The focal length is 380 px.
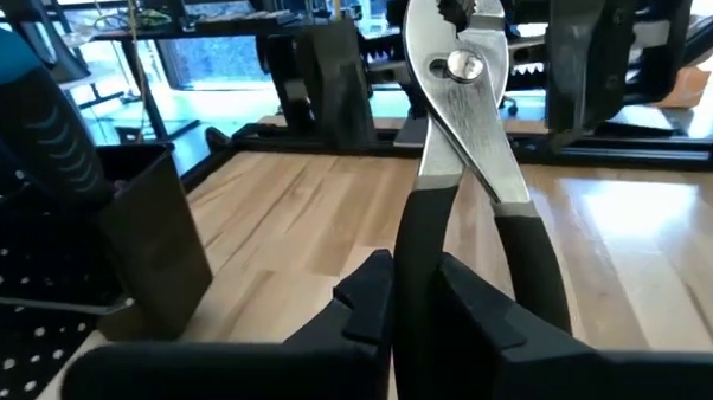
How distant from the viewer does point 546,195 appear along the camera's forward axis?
0.485 metres

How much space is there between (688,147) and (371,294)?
652mm

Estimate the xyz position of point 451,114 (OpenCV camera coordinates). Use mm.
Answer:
(27, -24, 108)

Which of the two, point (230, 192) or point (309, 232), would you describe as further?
point (230, 192)

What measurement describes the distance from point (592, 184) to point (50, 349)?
1.957ft

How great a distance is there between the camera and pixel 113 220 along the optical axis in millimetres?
229

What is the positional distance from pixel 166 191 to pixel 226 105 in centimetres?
376.2

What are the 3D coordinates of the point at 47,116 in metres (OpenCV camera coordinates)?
(-0.132, -0.036, 0.164)

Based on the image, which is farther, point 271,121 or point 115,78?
point 115,78

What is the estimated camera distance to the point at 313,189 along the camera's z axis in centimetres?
54.8

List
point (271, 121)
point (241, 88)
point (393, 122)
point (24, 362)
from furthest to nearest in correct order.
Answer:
point (241, 88) → point (271, 121) → point (393, 122) → point (24, 362)

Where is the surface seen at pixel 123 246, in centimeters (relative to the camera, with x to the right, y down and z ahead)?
(-14.6, 2.9, 24.1)

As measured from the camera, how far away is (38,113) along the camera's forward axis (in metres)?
0.160

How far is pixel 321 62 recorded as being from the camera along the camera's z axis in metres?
0.170

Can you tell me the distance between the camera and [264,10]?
2050 millimetres

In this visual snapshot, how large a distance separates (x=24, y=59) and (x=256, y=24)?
2.000m

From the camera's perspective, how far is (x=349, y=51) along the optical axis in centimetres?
16.6

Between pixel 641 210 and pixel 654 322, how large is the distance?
185mm

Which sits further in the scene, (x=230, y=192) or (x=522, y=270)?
(x=230, y=192)

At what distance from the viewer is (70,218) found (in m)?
0.221

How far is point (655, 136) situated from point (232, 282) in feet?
2.042

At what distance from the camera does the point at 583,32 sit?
14.1 cm

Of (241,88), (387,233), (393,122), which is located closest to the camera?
(387,233)
